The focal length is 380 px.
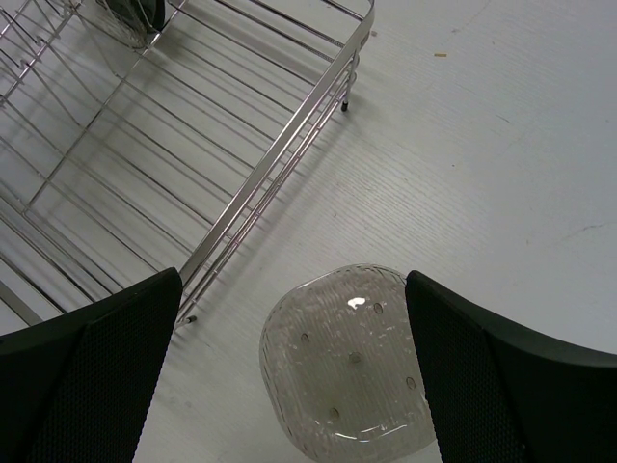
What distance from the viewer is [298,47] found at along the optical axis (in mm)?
368

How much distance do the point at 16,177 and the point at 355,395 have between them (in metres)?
0.406

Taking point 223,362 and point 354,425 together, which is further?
point 223,362

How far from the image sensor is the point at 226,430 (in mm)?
314

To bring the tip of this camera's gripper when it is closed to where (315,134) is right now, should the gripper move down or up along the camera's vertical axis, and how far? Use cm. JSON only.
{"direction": "up", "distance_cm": 10.6}

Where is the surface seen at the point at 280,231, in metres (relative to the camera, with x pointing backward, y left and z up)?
(-0.338, 0.026, 0.005)

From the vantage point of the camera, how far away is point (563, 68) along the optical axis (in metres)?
0.322

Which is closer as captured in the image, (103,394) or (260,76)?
(103,394)

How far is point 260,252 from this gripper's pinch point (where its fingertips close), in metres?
0.191

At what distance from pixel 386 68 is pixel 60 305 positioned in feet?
1.255

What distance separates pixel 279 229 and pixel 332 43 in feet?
0.616

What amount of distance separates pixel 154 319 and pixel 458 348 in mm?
94

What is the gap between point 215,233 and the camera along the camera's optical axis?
9.19 inches

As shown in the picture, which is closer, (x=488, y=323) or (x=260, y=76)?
(x=488, y=323)

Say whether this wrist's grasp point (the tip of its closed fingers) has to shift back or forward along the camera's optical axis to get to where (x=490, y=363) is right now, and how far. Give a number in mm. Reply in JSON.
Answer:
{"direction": "back", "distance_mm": 68}

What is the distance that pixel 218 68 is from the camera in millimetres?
365

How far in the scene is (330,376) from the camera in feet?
1.007

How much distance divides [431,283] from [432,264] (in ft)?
0.636

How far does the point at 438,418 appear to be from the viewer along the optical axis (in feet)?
0.370

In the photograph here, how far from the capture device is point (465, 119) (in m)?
0.329

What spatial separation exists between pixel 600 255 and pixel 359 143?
0.213 m

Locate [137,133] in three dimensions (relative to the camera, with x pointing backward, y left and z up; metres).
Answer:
(-0.380, 0.174, 0.105)

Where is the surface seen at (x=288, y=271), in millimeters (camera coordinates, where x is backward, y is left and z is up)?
(-330, 18, -30)

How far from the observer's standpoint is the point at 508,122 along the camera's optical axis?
32.2cm

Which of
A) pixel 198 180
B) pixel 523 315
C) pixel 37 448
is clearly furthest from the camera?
pixel 198 180

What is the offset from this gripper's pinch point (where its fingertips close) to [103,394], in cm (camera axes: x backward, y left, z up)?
(5.6, 4.5, -2.3)

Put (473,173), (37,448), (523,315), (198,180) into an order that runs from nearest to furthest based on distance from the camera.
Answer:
(37,448), (523,315), (473,173), (198,180)
